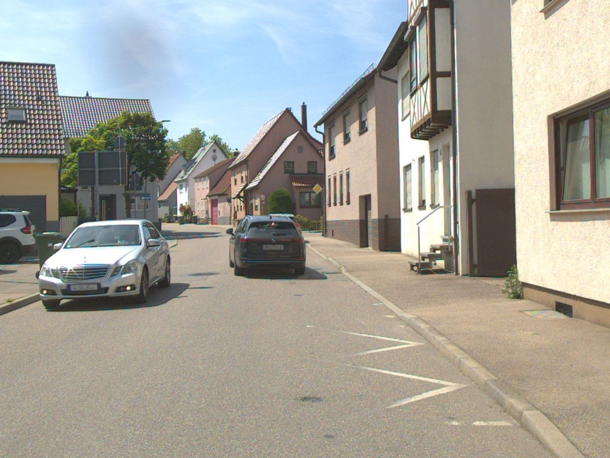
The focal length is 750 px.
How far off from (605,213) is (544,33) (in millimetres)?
3197

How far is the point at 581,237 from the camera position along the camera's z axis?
9.91 metres

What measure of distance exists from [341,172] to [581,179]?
26.5m

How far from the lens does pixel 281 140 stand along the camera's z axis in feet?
232

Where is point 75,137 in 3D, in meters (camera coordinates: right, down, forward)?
(-16.31, -6.18, 52.11)

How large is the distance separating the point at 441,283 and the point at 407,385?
350 inches

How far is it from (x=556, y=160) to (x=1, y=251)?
18352 mm

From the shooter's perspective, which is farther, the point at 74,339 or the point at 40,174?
the point at 40,174

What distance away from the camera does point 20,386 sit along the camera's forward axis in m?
6.96

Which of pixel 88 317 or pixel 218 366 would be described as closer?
pixel 218 366

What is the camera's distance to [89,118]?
54.8 meters

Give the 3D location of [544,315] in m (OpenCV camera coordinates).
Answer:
(3.24, 1.12, 10.27)

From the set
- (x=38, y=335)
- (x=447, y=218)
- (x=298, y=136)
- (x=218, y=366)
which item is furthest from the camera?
(x=298, y=136)

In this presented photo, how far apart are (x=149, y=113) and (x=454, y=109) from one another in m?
37.5

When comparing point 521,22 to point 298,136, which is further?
point 298,136

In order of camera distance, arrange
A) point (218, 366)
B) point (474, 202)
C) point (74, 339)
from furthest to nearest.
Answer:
point (474, 202) > point (74, 339) > point (218, 366)

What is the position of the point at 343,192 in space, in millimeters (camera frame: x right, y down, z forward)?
(1904, -1744, 37272)

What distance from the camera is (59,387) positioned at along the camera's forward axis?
677cm

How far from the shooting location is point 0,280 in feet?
59.1

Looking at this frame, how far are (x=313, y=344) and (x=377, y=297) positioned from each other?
5.16 metres

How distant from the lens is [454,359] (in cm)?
788

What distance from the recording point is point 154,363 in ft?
25.3

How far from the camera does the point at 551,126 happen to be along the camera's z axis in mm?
10863
